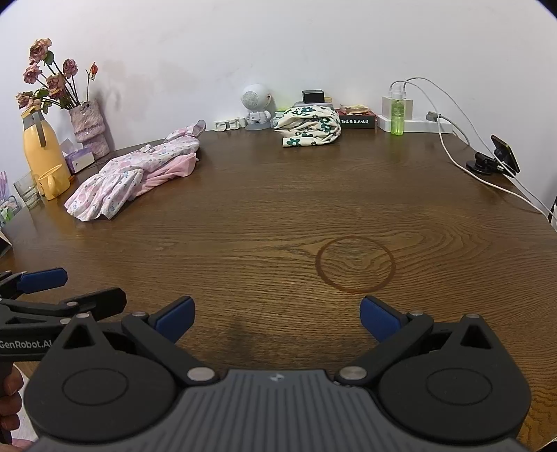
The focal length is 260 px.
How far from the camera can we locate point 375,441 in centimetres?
3.5

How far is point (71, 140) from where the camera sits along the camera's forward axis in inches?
29.30

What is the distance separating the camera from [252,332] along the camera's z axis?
0.640ft

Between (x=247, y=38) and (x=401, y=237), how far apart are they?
68.8 centimetres

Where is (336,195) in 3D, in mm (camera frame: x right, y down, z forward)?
(76, -55, 346)

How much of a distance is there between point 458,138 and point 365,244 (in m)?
0.536

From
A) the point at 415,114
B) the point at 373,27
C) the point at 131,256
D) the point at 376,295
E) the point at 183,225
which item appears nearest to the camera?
the point at 376,295

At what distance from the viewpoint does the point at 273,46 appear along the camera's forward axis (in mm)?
593

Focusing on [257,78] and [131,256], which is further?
[257,78]

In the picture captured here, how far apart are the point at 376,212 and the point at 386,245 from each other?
0.063m

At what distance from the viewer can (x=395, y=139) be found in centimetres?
52.6

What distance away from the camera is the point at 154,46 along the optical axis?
2.006 ft

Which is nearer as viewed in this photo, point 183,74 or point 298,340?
point 298,340

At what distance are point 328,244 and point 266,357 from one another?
136 millimetres

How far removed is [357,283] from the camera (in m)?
0.222

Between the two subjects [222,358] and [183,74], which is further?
[183,74]

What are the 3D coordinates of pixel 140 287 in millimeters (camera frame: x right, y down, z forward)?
(-147, 55, 245)

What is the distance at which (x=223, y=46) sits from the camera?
0.606 m

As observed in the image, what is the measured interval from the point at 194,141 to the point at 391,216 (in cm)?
47.6

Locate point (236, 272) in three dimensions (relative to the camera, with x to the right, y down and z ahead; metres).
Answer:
(-0.043, 0.035, 0.251)

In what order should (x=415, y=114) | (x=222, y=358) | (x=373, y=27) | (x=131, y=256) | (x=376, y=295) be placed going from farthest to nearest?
1. (x=415, y=114)
2. (x=373, y=27)
3. (x=131, y=256)
4. (x=376, y=295)
5. (x=222, y=358)

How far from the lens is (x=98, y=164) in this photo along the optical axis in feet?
2.382

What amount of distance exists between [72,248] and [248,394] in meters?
0.427
